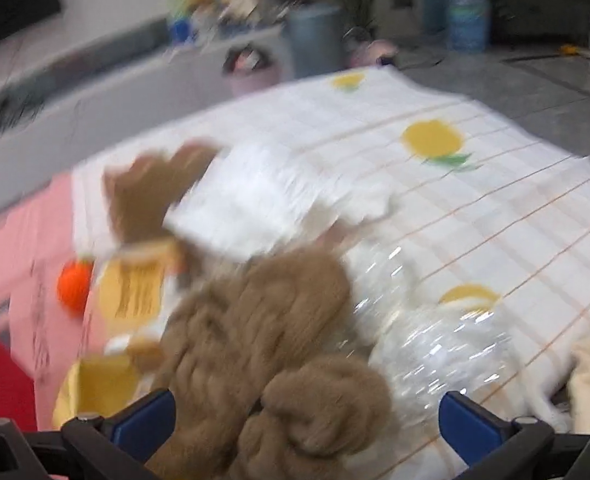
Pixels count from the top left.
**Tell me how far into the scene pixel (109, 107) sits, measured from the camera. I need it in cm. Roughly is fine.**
Pixel (109, 107) sits about 146 cm away.

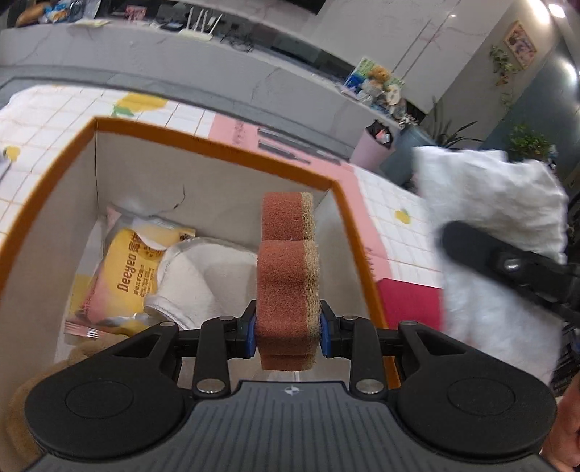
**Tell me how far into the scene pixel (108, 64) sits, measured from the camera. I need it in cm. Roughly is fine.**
Pixel (108, 64) sits about 102 cm away.

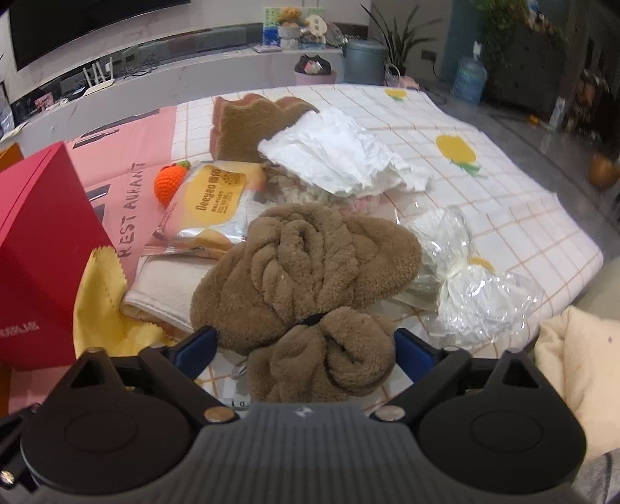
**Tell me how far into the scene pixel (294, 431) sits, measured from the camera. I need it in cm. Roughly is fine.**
Pixel (294, 431) sits about 5 cm away.

